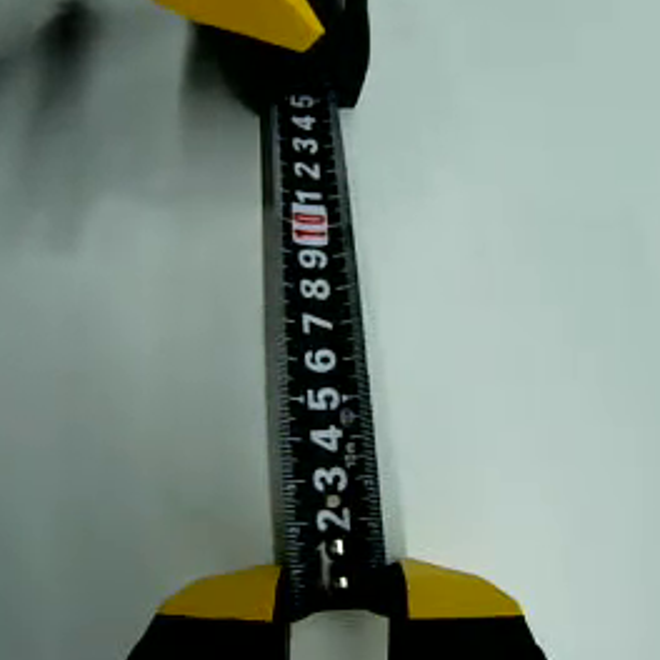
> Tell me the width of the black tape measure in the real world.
0.022 metres
